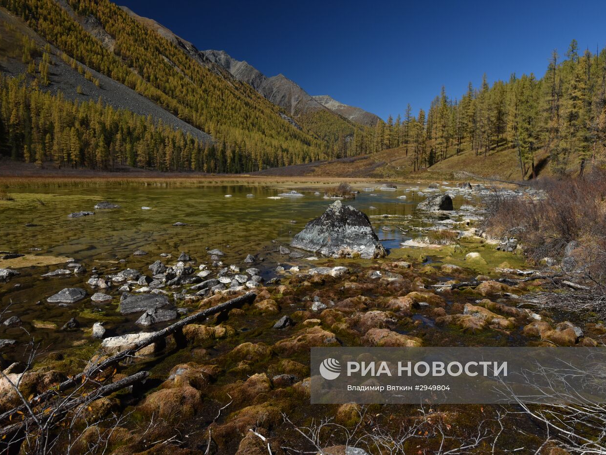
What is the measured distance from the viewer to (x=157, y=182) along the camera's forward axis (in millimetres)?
66474

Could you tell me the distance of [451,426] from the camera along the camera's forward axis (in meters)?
3.47

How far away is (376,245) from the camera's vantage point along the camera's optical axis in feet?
40.8

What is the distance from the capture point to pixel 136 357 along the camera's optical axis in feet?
17.3

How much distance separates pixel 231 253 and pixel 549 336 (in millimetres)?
10239

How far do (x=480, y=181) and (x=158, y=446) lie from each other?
6920 centimetres

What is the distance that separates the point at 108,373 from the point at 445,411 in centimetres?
458

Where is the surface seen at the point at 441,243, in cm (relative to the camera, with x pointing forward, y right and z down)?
(1406, 625, 74)

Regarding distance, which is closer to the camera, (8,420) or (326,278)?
(8,420)

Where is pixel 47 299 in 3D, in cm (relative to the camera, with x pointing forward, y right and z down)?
(767, -606, 172)

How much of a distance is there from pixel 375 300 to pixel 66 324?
6541 millimetres

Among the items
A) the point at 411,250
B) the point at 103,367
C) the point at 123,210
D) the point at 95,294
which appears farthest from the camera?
the point at 123,210

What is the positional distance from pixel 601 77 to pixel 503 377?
213ft

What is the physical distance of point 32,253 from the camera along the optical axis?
11.8 meters

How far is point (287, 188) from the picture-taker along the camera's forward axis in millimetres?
55961

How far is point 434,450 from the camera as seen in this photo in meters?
3.13

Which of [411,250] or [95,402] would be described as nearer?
[95,402]

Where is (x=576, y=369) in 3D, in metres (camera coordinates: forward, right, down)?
(3.69, 3.27, 1.69)

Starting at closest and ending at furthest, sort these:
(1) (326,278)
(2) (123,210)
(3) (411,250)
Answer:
(1) (326,278)
(3) (411,250)
(2) (123,210)

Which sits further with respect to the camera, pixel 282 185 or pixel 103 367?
pixel 282 185

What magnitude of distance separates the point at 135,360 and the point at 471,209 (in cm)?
2692

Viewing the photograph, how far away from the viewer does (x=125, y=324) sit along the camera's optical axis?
6605mm

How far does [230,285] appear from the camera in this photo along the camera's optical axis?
861 centimetres
